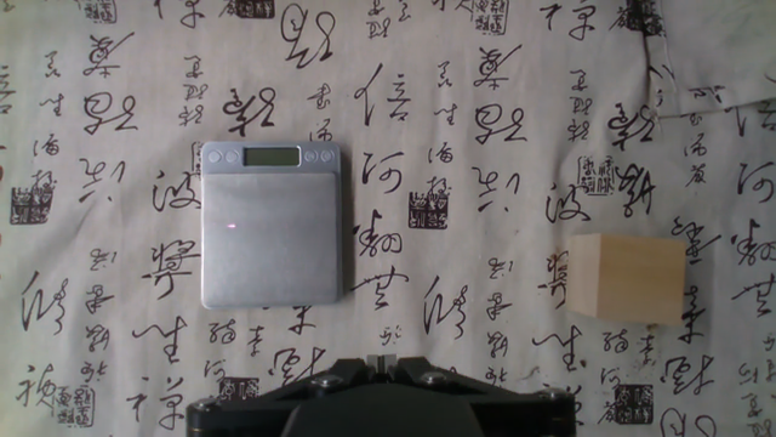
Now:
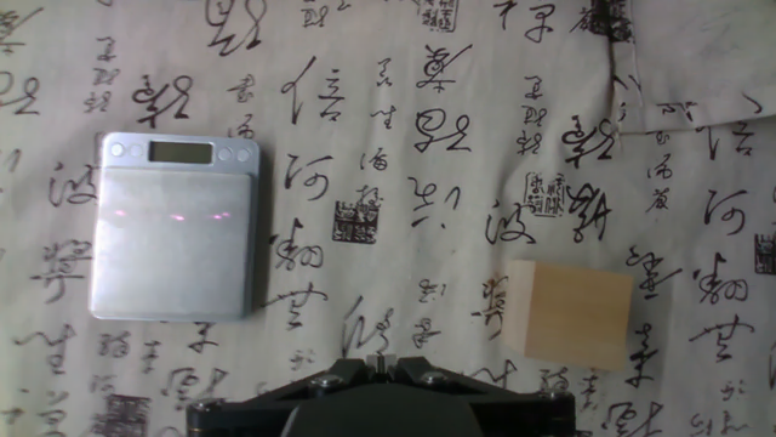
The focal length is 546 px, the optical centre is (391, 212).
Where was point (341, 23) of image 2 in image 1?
[403, 33]
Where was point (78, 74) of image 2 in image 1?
[171, 92]
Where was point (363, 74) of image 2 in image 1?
[425, 77]
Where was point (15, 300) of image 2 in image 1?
[128, 298]
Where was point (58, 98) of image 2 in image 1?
[155, 114]
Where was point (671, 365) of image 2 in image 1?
[716, 321]
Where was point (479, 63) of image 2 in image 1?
[529, 62]
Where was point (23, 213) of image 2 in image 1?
[130, 219]
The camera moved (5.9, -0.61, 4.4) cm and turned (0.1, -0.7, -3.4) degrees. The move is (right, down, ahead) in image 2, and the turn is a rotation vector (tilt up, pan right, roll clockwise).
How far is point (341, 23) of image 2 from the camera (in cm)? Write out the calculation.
In image 1: (403, 33)
Lens distortion: small
Without the rotation = (403, 33) rotated by (-0.1, 0.7, 3.4) degrees = (420, 35)
Shift in x = 420 - 341 = 79 px
Pixels from centre = 420 - 391 = 29 px
Depth = (focal length · move right - pixels from centre · move ahead) / shift = (546 · 5.9 - 29 · 4.4) / 79 = (3221.4 - 127.6) / 79 = 3093.8 / 79 = 39.2 cm
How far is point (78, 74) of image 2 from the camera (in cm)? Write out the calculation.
In image 1: (171, 92)
Lens distortion: small
Without the rotation = (171, 92) rotated by (-0.1, 0.7, 3.4) degrees = (186, 81)
Shift in x = 186 - 78 = 108 px
Pixels from centre = 186 - 391 = -205 px
Depth = (focal length · move right - pixels from centre · move ahead) / shift = (546 · 5.9 - (-205) · 4.4) / 108 = (3221.4 - (-902)) / 108 = 4123.4 / 108 = 38.2 cm
